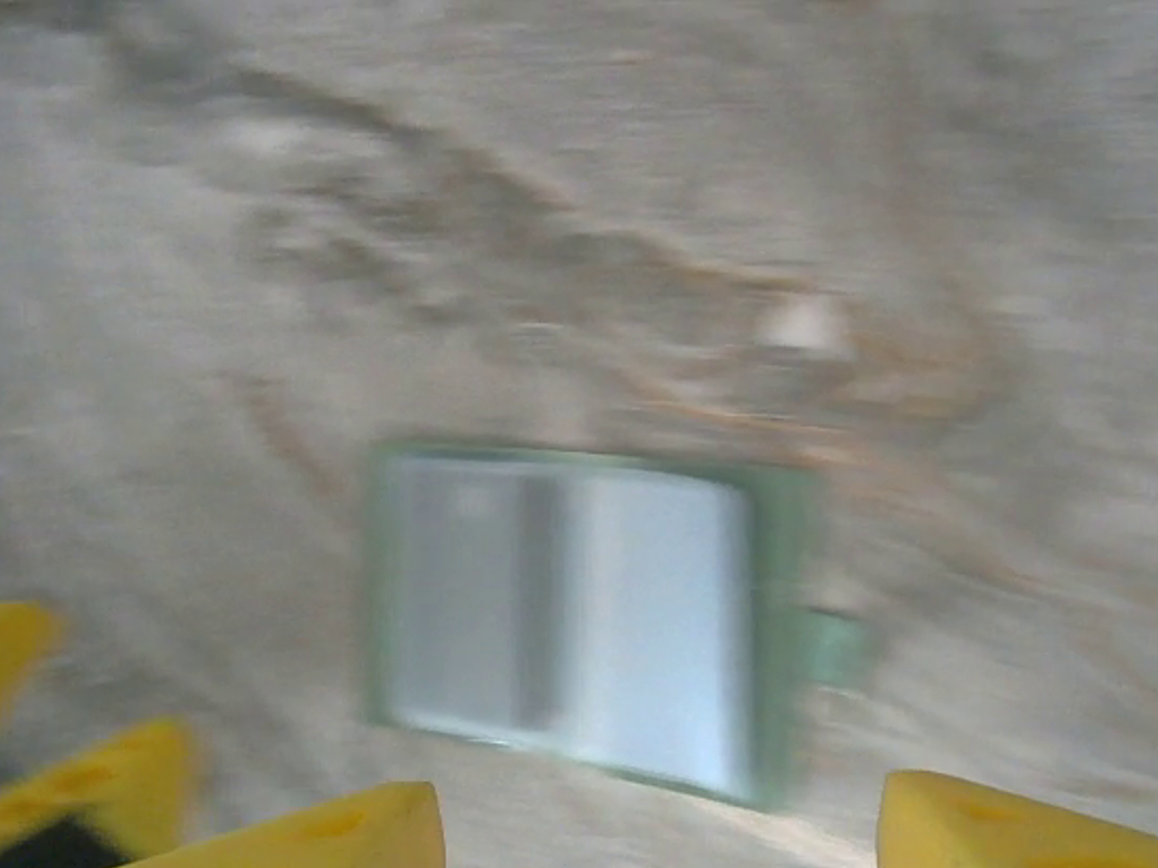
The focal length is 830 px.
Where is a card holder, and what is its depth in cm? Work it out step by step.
Pixel: (586, 619)
Endpoints: (594, 764), (620, 457)
Size in pixels = sqrt((620 - 594)^2 + (764 - 457)^2) = 308 px
Actual size ≈ 10.2 cm
Depth = focal length * actual size / size in pixels = 830 * 10.2 / 308 = 27.5 cm
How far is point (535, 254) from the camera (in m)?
0.272
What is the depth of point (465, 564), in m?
0.288
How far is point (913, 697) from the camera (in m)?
0.233
